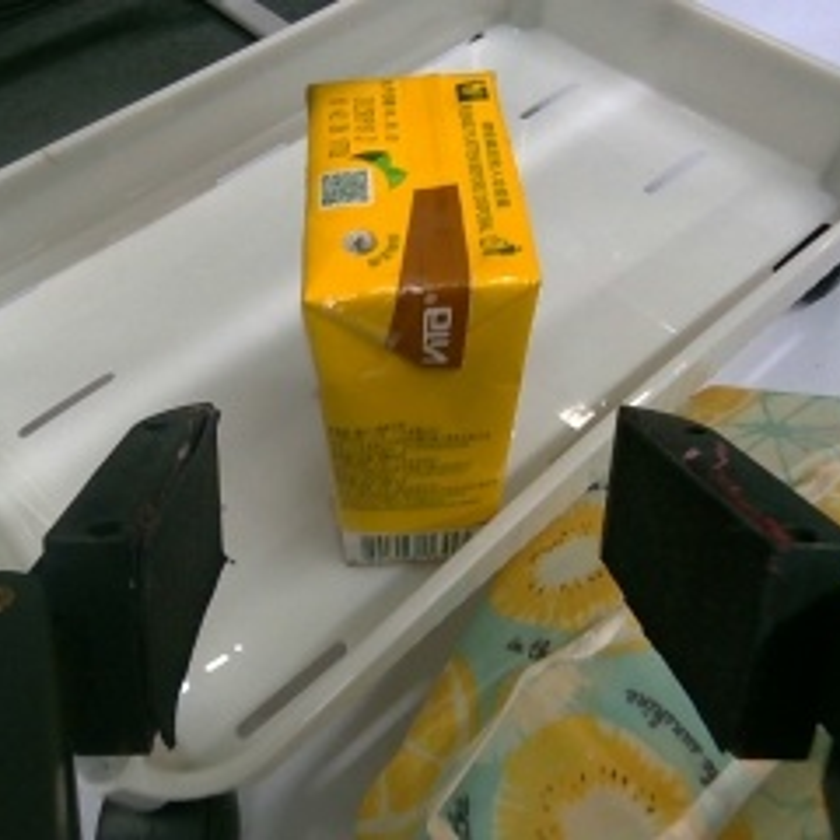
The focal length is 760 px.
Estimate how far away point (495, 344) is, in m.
0.14
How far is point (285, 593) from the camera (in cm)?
21.2
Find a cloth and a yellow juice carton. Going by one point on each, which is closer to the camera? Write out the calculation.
Cloth: pixel (558, 747), depth ≈ 17.2 cm
Yellow juice carton: pixel (421, 257), depth ≈ 12.9 cm
Compare the depths: 12.9 < 17.2
Answer: yellow juice carton
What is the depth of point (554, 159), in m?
0.30
